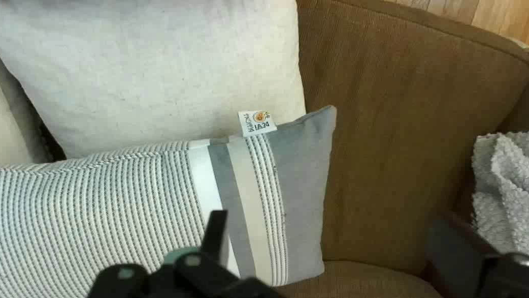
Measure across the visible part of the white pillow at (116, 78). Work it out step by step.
Actual span ≈ 38.6 cm
Edge pixels: (18, 78), (300, 78)
Span in the image = 300 − 18 = 282 px
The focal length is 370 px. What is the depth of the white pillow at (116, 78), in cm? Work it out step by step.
Depth = focal length × actual span / span in the image = 370 × 38.6 / 282 = 50.6 cm
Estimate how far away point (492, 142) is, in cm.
73.1
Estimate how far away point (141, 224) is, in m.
0.461
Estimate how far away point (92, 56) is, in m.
0.449
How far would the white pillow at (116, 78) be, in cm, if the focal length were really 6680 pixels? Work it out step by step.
Depth = focal length × actual span / span in the image = 6680 × 38.6 / 282 = 914.4 cm
